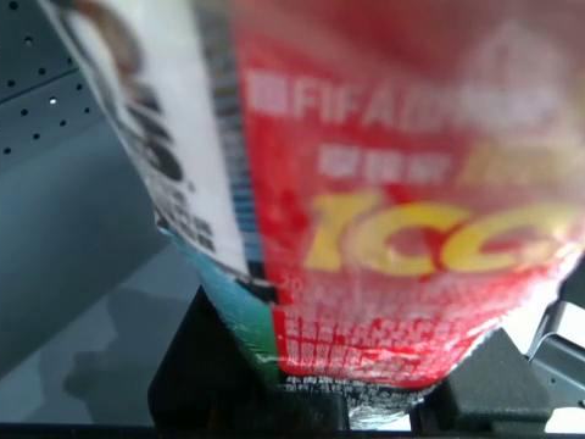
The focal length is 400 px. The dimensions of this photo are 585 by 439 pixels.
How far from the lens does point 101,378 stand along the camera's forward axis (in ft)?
0.811

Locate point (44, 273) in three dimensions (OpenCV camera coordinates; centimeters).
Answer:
(-17.7, 3.9, 28.3)

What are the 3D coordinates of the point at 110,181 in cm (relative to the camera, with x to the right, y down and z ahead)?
(-15.6, -3.3, 34.1)

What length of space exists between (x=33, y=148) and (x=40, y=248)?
0.096 metres

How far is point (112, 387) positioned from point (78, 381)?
21 mm

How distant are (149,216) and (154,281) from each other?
0.062 meters

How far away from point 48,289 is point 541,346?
451 mm

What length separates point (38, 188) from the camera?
32.2 centimetres

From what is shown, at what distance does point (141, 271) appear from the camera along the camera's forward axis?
0.296 meters

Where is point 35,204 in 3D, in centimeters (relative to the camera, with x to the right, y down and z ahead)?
(-20.4, -1.2, 31.5)

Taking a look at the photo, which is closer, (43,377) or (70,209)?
(43,377)

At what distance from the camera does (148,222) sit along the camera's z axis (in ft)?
1.064

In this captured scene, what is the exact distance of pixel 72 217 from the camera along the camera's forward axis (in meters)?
0.314

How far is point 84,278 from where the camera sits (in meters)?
0.286

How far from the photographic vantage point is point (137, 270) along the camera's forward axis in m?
0.297

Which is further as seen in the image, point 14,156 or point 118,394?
point 14,156

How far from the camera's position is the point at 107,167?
13.72 inches

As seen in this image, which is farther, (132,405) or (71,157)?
(71,157)

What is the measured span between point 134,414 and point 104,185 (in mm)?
188

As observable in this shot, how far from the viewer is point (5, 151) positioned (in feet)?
1.053
